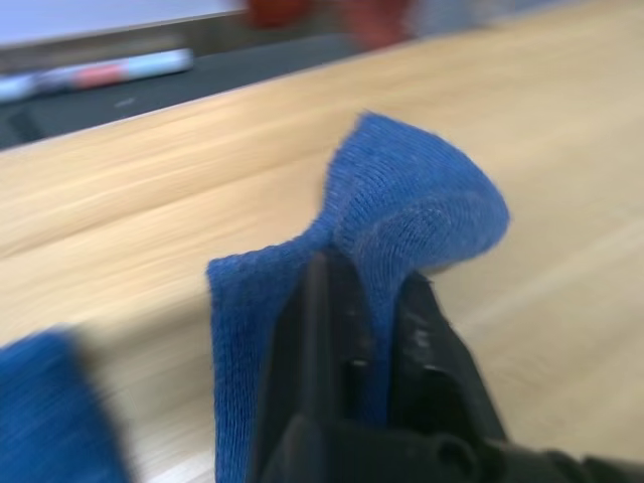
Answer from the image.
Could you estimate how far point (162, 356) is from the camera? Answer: About 10.2 cm.
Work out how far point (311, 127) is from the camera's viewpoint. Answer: About 16.2 cm.
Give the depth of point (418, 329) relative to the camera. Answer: About 7.0 cm.
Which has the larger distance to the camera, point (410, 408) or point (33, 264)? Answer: Point (33, 264).
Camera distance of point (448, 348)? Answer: About 6.8 cm.
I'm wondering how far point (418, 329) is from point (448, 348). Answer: About 0.6 cm.
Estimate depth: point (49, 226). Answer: About 13.4 cm.
